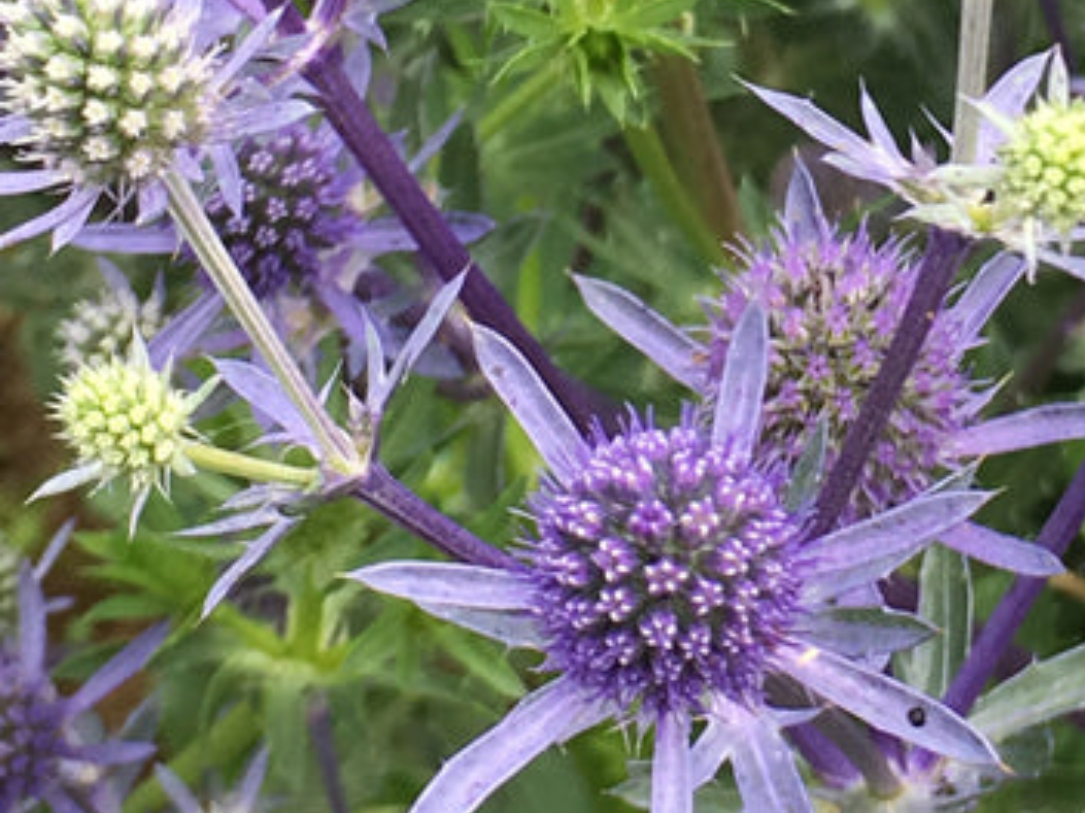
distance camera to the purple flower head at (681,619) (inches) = 9
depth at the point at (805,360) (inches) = 10
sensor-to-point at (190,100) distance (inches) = 9
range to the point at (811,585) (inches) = 9
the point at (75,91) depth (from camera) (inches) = 9
